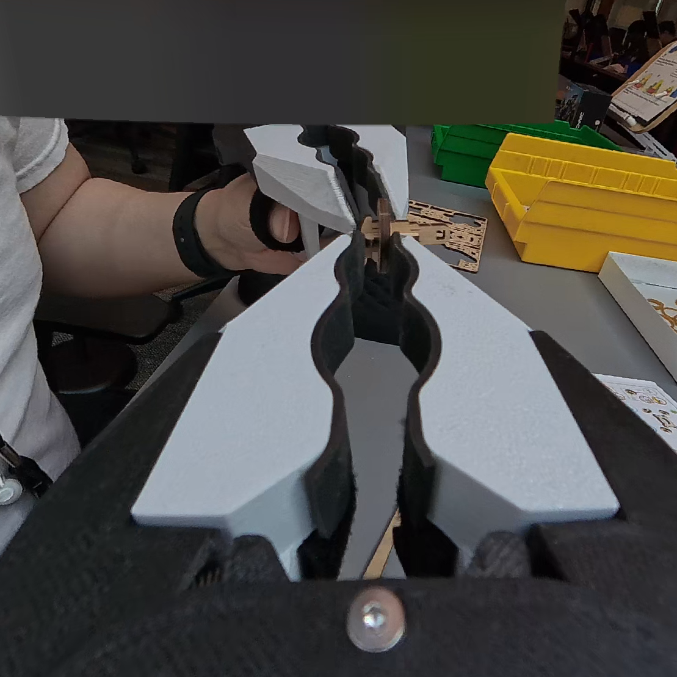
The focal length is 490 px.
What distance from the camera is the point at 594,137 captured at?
818 mm

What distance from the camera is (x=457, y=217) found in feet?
2.064

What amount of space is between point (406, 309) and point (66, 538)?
6.8cm

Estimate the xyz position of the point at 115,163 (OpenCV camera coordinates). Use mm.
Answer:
(-1125, -927, 2545)

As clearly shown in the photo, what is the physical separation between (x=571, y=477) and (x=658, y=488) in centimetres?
1.2

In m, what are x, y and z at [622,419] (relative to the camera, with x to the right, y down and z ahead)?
(0.045, 0.012, 0.075)

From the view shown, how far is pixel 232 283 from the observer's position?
43.9 centimetres

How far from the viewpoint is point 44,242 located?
1.311ft

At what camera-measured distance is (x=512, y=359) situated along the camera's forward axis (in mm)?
87

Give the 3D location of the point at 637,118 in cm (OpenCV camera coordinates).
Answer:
(71.0, -52.5, 103.9)

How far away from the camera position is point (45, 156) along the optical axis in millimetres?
348

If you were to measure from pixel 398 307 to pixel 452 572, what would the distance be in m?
0.209

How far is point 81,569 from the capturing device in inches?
2.58

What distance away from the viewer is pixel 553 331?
1.411 feet

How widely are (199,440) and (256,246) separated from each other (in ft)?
0.732

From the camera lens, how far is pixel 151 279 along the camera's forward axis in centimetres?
39.3

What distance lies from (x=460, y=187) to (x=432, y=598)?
77.6 cm
